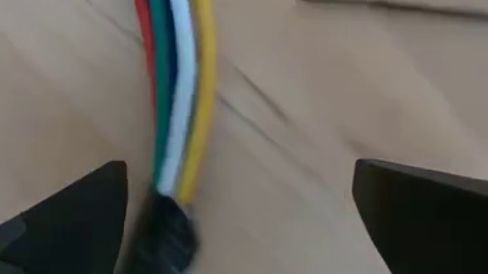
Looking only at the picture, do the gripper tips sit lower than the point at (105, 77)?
Yes.
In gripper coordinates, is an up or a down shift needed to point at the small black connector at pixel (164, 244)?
Down.
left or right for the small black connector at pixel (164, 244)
Left.
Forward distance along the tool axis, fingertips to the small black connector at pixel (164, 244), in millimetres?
11 mm.
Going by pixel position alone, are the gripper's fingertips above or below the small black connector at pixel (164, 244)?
Above.
